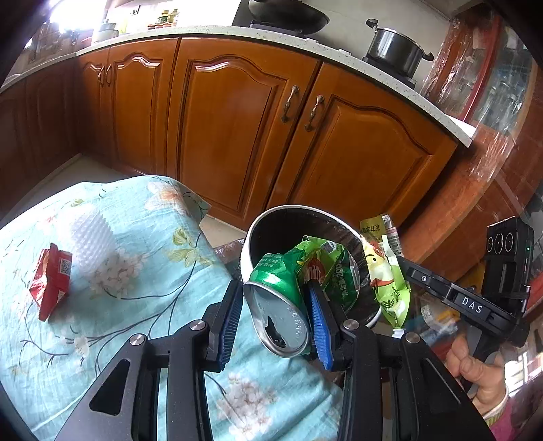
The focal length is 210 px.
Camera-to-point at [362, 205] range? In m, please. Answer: 0.636 meters.
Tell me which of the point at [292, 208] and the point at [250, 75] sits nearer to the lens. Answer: The point at [292, 208].
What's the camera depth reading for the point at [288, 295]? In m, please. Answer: 0.097 meters.
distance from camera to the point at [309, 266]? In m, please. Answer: 0.121 meters.
